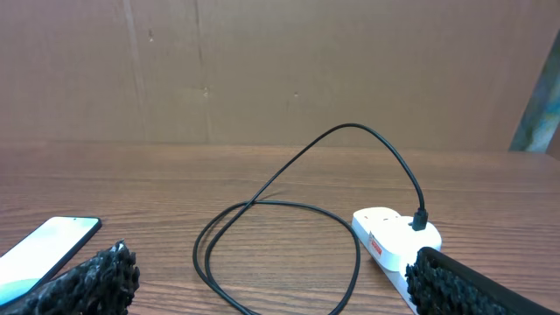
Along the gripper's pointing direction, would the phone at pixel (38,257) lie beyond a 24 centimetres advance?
Nope.
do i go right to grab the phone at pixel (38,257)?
Nope.
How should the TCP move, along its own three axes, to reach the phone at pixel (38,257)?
27.8 centimetres left; 17.0 centimetres down; 17.3 centimetres forward.
